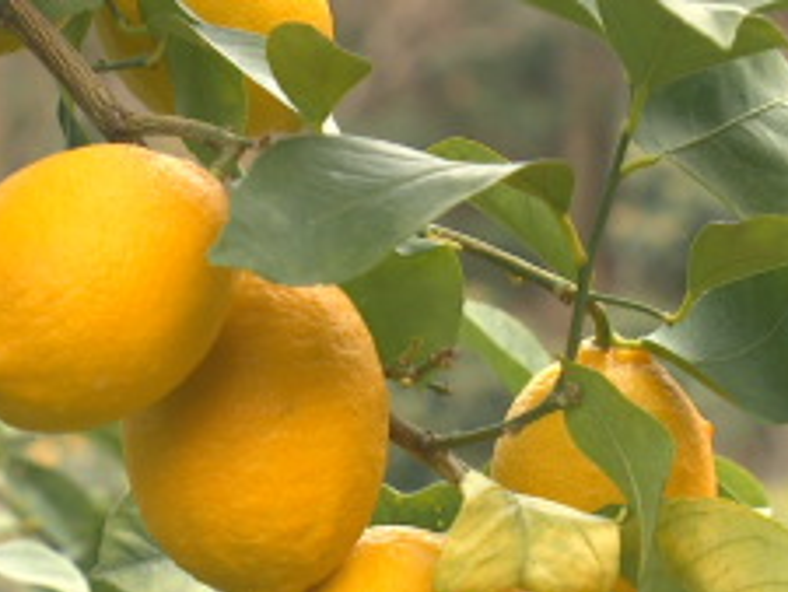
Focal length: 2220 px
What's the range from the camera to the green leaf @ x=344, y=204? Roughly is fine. 53 centimeters.
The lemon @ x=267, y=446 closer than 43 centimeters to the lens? No.
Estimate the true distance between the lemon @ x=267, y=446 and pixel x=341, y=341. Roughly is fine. 3 centimeters.
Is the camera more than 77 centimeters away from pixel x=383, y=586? No.
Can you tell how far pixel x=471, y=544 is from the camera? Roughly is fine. 54 centimeters.
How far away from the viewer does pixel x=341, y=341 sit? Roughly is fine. 57 centimeters.
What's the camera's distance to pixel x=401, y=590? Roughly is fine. 59 centimeters.
